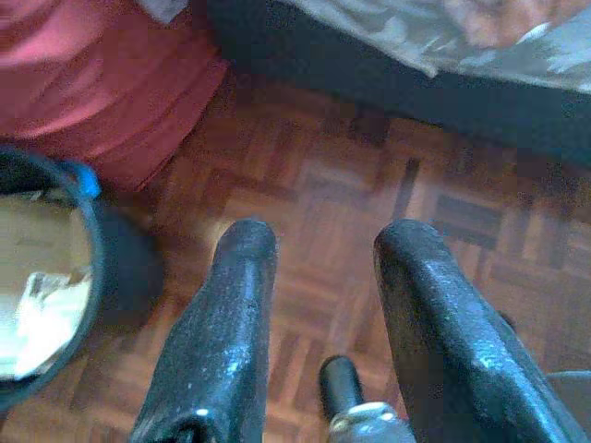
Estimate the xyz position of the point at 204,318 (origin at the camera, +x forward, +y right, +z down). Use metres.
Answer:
(0.061, -0.016, 0.016)

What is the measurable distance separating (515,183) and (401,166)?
214mm

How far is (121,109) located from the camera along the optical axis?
46.9 cm

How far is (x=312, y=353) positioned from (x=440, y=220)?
33.1 cm

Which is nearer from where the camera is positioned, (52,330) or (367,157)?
(52,330)

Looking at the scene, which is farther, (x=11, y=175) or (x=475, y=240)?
(x=475, y=240)

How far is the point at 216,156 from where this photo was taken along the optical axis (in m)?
0.694

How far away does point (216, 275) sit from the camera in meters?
0.073

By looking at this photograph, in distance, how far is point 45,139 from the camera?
0.428 metres

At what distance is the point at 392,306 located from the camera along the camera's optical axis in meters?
0.089

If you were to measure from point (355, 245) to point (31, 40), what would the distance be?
1.726 feet

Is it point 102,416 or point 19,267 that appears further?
point 102,416

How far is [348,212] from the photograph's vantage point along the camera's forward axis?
2.239ft

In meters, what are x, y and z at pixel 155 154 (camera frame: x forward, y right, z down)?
(0.618, -0.240, -0.112)

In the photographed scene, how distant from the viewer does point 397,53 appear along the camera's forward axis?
0.437 meters

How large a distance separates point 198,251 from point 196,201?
0.092 m

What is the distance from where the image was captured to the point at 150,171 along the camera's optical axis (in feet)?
2.109

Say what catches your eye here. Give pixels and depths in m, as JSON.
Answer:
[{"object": "bin", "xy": [55, 287], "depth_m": 0.487}]
